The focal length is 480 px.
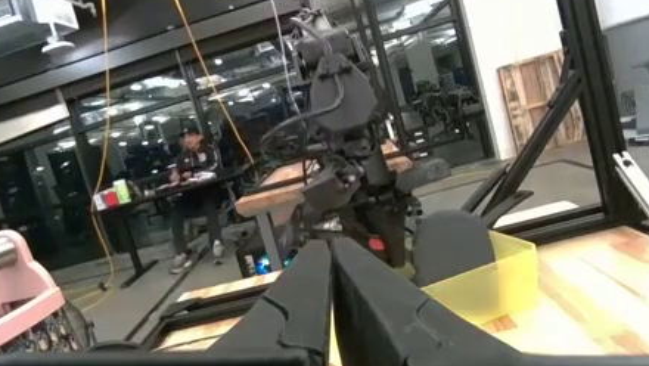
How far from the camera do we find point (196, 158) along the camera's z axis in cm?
425.6

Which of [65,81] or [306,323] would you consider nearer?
[306,323]

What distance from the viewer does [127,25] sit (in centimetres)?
436.4

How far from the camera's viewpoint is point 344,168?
510 mm

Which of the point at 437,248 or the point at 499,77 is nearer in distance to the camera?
the point at 437,248

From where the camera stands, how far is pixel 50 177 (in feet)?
14.798

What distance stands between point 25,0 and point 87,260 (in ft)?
7.997

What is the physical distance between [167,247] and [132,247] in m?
0.327

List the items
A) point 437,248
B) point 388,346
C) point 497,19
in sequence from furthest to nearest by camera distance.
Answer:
point 497,19 → point 437,248 → point 388,346

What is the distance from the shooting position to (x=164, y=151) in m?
4.476

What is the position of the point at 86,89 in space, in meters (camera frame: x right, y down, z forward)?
(-2.307, -0.907, 4.440)

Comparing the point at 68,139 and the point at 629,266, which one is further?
the point at 68,139

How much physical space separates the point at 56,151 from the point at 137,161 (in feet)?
2.737

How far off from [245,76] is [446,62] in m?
1.869

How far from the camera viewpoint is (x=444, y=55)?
4.492 meters

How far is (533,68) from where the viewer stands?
14.091ft

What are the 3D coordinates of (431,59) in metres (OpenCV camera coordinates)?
(0.981, -1.144, 4.500)

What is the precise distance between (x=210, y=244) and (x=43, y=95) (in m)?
2.246

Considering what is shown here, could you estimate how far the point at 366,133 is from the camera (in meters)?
0.523

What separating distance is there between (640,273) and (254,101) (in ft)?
13.535

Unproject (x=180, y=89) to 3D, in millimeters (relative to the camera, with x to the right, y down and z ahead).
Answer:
(-1370, -889, 4436)

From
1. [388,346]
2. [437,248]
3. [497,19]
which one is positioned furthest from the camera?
[497,19]

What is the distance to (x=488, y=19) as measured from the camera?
4.277 metres
